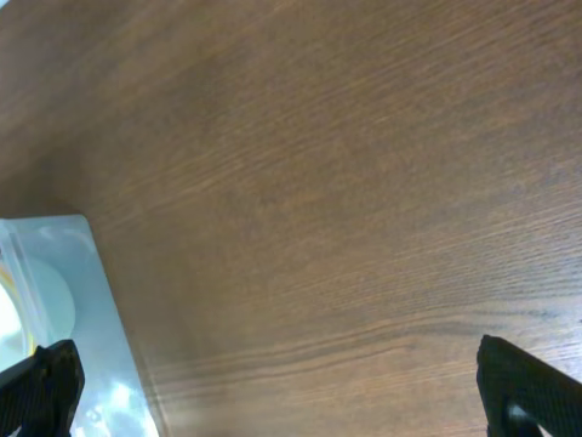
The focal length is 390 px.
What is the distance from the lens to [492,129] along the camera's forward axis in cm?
26.9

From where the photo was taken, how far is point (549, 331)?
0.277 metres

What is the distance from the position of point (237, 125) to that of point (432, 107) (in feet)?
0.483

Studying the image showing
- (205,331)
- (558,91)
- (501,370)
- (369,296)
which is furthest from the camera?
(205,331)

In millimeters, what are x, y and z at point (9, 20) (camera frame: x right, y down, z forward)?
(-276, -194, 366)

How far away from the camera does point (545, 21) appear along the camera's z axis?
25.2cm

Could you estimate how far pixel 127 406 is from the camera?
369 millimetres

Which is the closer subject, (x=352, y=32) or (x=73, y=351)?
(x=73, y=351)

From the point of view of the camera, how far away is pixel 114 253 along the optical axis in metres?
0.369

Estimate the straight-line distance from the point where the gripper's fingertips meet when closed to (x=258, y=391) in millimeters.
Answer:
281

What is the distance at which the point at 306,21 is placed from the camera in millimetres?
291

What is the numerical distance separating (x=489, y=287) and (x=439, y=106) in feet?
0.431

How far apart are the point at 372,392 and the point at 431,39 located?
10.52 inches

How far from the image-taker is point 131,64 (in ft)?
1.103

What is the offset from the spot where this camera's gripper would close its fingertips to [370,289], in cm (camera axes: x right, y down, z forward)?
(6.6, 2.0, 21.2)

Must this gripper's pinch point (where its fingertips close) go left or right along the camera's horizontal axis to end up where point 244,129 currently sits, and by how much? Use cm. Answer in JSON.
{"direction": "left", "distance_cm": 3.3}

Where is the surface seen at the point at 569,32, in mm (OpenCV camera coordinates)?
(172, -115, 250)

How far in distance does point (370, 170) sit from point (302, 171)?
52 millimetres

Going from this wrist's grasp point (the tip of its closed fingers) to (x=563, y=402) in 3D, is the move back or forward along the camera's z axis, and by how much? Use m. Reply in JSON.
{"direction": "back", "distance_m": 0.028}

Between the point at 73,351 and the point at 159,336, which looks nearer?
the point at 73,351

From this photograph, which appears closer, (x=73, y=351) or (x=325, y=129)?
(x=73, y=351)

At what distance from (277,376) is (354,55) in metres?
0.267

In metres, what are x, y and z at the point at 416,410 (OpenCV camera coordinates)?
(0.097, 0.150, 0.311)

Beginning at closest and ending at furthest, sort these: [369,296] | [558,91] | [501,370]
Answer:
1. [501,370]
2. [558,91]
3. [369,296]

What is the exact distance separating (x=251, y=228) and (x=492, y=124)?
191mm

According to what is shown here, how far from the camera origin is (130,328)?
1.238 feet

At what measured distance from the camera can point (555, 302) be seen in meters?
0.274
